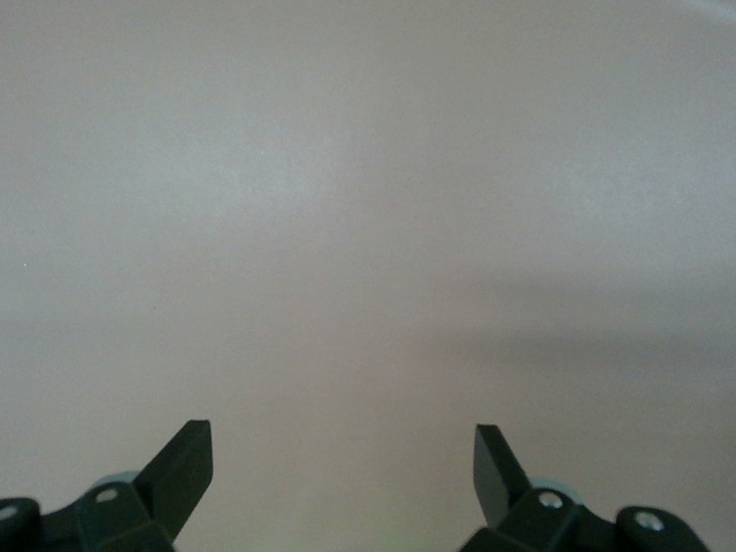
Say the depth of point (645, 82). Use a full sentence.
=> Point (645, 82) is at a depth of 58.1 cm.
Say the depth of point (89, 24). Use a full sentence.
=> Point (89, 24) is at a depth of 59.6 cm.
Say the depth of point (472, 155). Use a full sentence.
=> Point (472, 155) is at a depth of 60.1 cm.
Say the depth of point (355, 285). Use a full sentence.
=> Point (355, 285) is at a depth of 63.0 cm.
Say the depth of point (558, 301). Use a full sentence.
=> Point (558, 301) is at a depth of 62.2 cm.
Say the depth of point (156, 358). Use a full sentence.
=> Point (156, 358) is at a depth of 65.5 cm.
